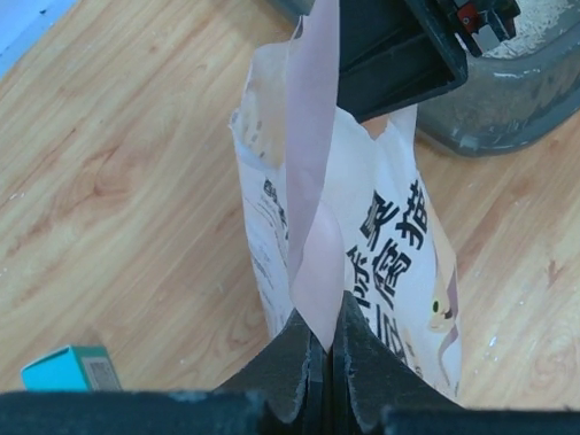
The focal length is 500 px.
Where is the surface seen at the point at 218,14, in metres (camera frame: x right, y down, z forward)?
(-0.066, -0.191, 0.483)

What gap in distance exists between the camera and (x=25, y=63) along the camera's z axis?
0.492 m

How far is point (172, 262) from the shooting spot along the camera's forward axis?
419 millimetres

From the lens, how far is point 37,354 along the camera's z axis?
411 mm

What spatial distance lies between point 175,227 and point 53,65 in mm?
203

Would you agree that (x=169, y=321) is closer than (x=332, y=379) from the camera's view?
No

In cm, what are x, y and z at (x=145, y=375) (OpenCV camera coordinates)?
(-11.3, 12.5, 39.5)

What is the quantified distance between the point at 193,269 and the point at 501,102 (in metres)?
0.266

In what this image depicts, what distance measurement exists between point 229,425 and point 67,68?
0.517m

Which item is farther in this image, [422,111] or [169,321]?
[169,321]

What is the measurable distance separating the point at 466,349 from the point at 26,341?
35.2 centimetres

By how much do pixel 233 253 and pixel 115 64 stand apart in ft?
0.706

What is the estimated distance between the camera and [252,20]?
477 millimetres

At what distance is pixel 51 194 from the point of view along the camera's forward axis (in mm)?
450

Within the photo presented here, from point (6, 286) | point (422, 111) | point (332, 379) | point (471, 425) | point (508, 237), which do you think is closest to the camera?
point (471, 425)

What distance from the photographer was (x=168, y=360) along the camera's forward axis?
0.396 m

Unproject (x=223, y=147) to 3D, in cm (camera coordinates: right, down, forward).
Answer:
(-5.7, -6.1, 44.3)

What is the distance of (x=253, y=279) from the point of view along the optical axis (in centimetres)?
40.7

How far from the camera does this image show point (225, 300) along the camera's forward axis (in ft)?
1.327

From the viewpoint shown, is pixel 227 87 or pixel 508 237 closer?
pixel 508 237

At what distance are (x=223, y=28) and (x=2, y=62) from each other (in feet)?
0.698

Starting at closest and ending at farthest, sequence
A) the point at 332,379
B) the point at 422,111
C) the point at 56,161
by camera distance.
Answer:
the point at 332,379
the point at 422,111
the point at 56,161

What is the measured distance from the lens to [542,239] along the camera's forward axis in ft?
1.268
